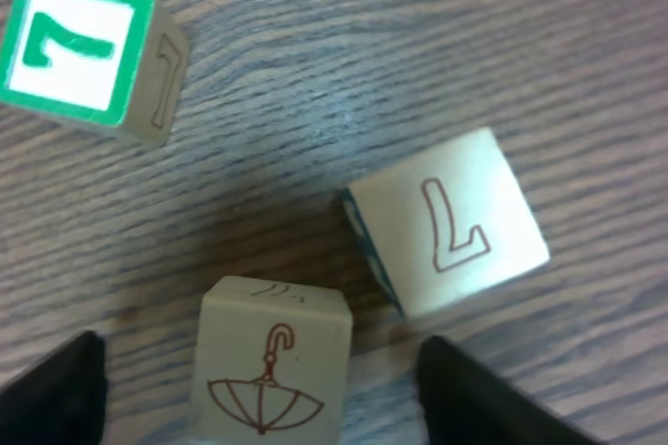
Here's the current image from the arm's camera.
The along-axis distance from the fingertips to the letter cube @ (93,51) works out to 2.2 cm.
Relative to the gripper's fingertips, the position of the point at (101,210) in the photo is higher.
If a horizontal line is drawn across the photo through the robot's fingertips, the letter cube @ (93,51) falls above it.
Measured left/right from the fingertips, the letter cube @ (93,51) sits 3.6 cm left.
